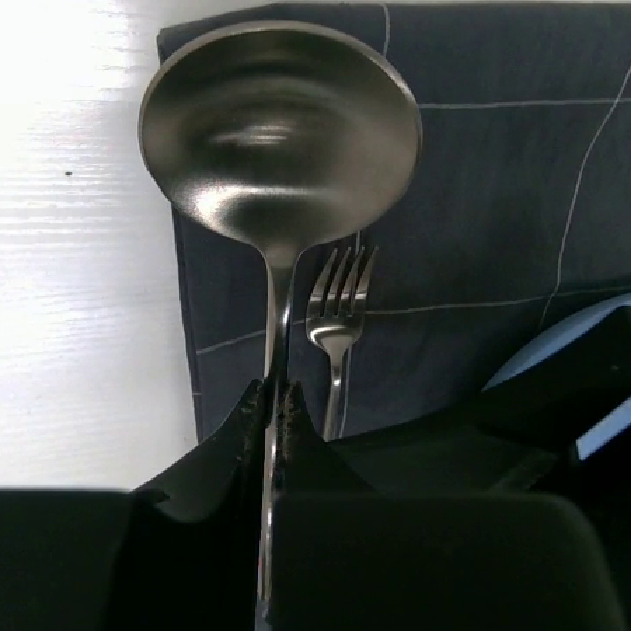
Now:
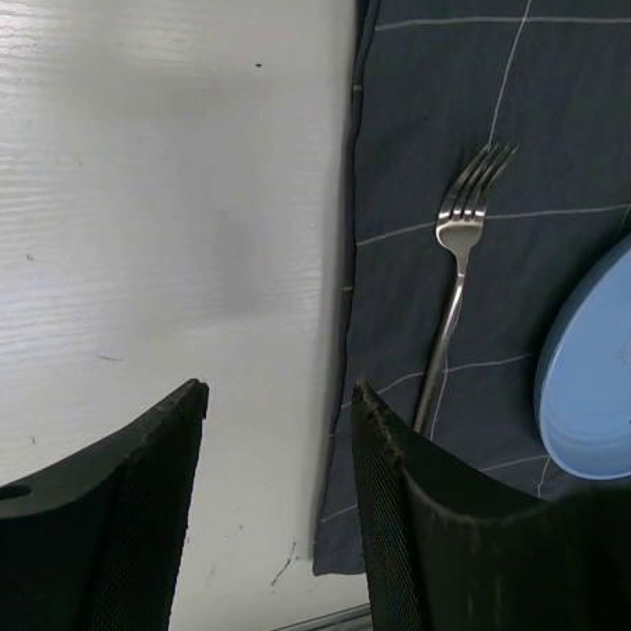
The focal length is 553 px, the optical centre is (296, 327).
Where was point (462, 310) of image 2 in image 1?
[348, 408]
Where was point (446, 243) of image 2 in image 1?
[318, 341]
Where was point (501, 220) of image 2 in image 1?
[386, 316]
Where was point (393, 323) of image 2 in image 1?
hidden
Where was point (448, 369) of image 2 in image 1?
hidden
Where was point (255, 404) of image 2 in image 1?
hidden
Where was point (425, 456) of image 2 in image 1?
on the gripper
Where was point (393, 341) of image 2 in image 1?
hidden
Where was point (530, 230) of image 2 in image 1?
[423, 326]
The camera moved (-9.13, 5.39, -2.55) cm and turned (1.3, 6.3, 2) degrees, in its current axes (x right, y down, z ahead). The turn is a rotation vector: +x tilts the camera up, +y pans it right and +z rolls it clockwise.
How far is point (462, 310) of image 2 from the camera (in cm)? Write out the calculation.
Match in image 1: (348, 408)
Lens distortion: small
Without the rotation = (348, 408) rotated by (-1.3, -6.3, -2) degrees = (290, 420)
Disparity in x = 290 - 462 = -172 px
Pixels from centre = 290 - 296 = -6 px
Depth = (focal length × move right - pixels from centre × move ahead) / disparity = (553 × (-9.13) - (-6) × (-2.55)) / (-172) = (-5048.89 - 15.3) / (-172) = -5064.19 / (-172) = 29.4 cm
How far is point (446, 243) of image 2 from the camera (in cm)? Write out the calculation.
Match in image 1: (318, 341)
Lens distortion: small
Without the rotation = (318, 341) rotated by (-1.3, -6.3, -2) degrees = (258, 354)
Disparity in x = 258 - 446 = -188 px
Pixels from centre = 258 - 296 = -38 px
Depth = (focal length × move right - pixels from centre × move ahead) / disparity = (553 × (-9.13) - (-38) × (-2.55)) / (-188) = (-5048.89 - 96.9) / (-188) = -5145.79 / (-188) = 27.4 cm
